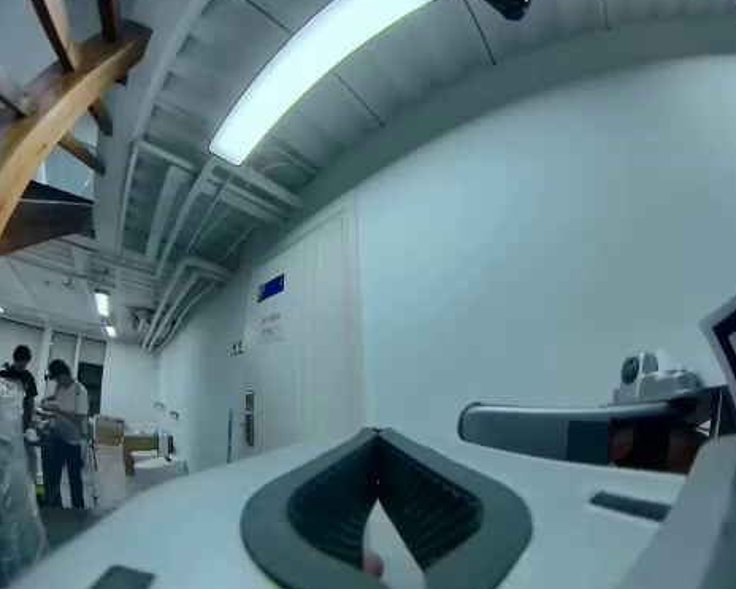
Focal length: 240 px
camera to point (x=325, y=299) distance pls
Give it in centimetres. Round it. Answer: Approximately 119 cm
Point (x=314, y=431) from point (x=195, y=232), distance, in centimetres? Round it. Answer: Approximately 173 cm
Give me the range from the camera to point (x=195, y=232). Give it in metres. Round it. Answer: Approximately 1.67 m
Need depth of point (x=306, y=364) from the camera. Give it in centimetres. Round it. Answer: Approximately 114 cm
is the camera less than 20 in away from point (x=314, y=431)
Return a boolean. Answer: False
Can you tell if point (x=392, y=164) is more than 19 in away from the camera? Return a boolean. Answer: True
